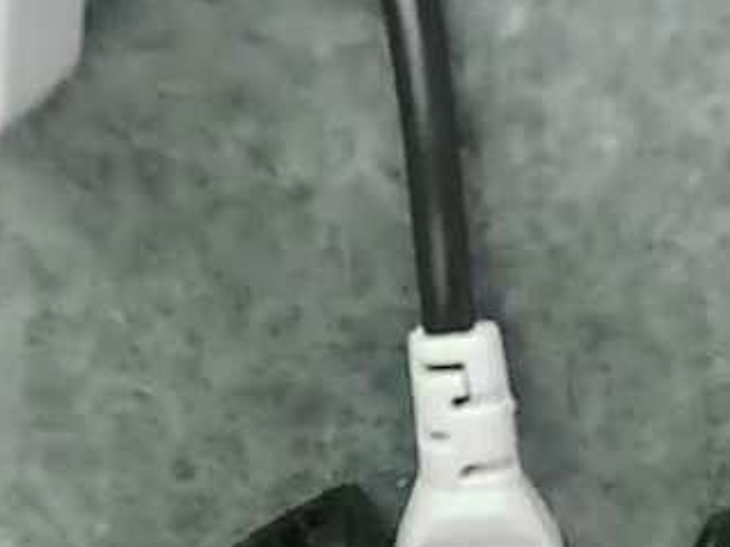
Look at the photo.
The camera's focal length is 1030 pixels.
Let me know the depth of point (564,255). In this image, the depth of point (564,255) is roughly 11 cm.
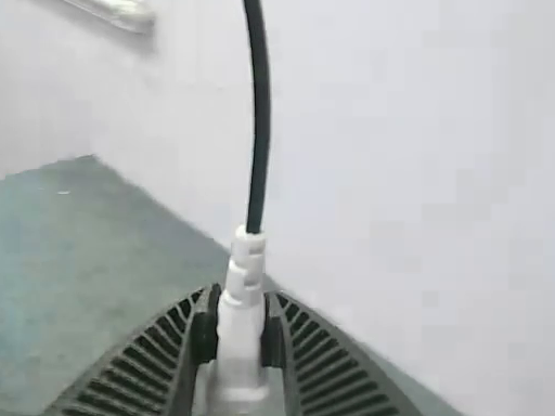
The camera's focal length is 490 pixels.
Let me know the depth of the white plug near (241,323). In this image, the depth of the white plug near (241,323) is roughly 12 cm.
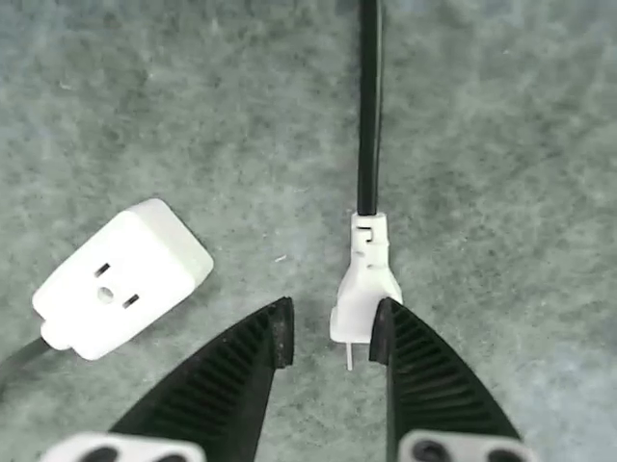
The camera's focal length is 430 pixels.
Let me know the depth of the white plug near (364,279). In this image, the depth of the white plug near (364,279) is roughly 13 cm.
